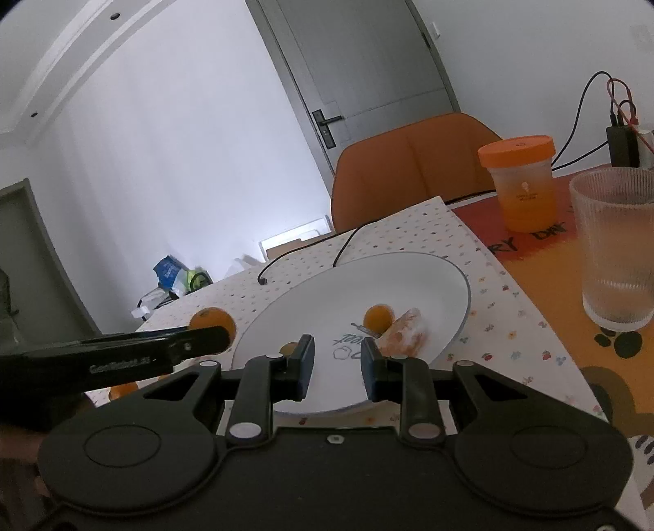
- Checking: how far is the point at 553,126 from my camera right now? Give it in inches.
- Roughly 28 inches.
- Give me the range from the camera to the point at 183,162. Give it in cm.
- Roughly 172 centimeters.
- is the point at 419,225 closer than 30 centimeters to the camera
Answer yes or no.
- No
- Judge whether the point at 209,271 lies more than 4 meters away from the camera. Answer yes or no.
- No
